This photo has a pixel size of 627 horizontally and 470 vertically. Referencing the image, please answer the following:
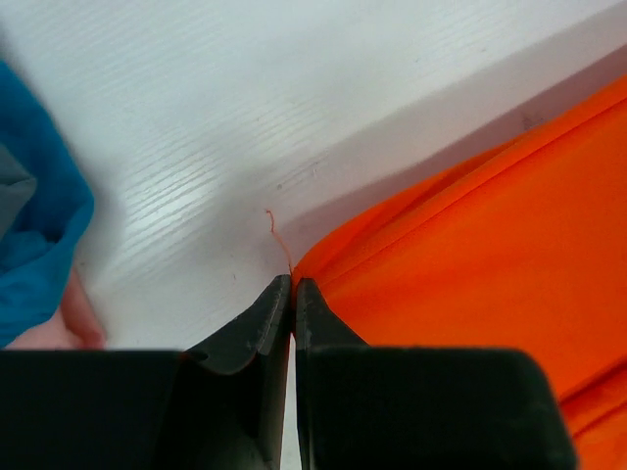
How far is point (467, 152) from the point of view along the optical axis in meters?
0.24

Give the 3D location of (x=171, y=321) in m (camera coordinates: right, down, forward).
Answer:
(-0.081, 0.048, 0.225)

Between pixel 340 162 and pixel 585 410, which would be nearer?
pixel 340 162

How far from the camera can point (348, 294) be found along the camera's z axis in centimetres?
22.7

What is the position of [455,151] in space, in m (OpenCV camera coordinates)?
(0.092, -0.057, 0.239)

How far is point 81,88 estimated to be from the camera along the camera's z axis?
193 mm

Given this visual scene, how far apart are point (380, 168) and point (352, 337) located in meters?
0.16

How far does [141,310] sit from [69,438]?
208 millimetres

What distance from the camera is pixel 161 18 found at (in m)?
0.19

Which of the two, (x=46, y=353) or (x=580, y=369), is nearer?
(x=46, y=353)

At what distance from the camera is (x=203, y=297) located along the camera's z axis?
0.23 meters

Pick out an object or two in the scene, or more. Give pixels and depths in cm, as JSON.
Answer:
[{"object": "blue shirt", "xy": [39, 225], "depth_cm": 15.9}]

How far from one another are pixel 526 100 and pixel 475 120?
0.04 metres

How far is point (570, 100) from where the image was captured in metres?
0.25

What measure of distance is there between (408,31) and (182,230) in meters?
0.17

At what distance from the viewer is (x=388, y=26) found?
21.7 centimetres

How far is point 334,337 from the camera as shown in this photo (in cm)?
8.7

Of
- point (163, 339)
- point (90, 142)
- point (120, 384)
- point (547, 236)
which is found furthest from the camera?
point (547, 236)
